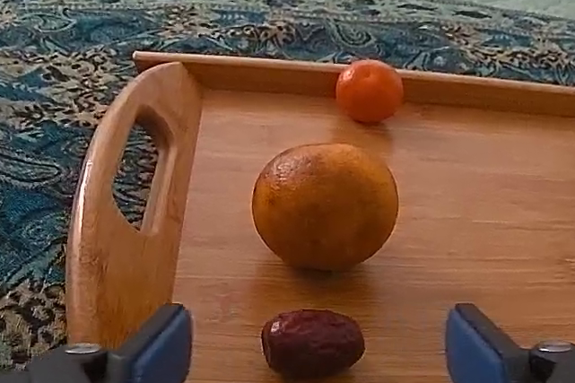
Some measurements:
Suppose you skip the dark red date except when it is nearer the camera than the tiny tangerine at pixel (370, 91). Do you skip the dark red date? no
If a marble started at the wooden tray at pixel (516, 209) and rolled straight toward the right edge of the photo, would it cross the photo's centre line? no
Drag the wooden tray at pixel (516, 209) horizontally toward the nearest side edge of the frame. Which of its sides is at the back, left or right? left
